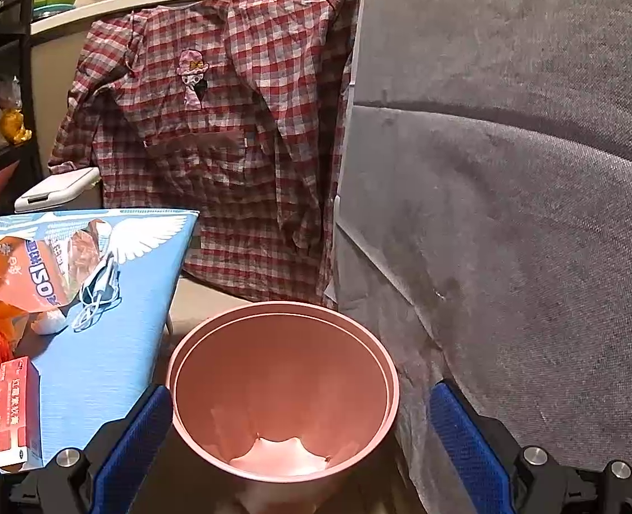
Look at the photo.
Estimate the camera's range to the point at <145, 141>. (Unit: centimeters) 78.6
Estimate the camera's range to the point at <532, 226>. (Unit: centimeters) 16.9
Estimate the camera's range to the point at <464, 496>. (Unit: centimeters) 20.0
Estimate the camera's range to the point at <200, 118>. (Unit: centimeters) 72.9
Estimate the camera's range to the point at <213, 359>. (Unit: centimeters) 42.1
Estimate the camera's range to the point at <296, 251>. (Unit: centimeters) 72.5
